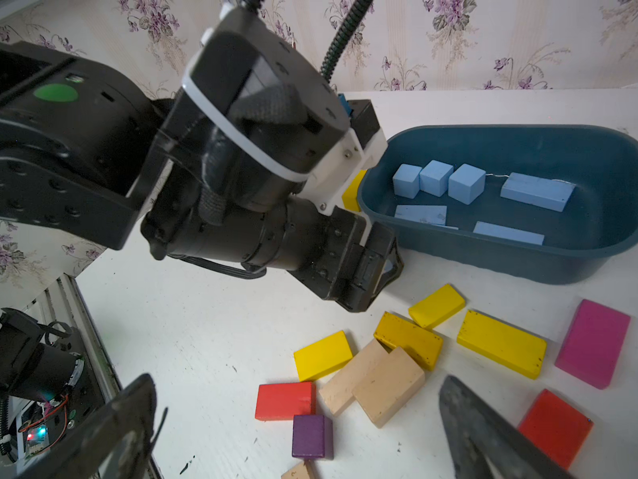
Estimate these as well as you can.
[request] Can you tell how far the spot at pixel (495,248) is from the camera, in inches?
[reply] 10.8 in
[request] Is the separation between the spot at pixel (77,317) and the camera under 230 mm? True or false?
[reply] false
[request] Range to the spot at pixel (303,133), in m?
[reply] 0.114 m
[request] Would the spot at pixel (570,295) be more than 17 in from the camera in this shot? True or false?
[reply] false
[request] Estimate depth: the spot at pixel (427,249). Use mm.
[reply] 330 mm
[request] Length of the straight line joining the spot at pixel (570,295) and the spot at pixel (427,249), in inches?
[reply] 5.1 in
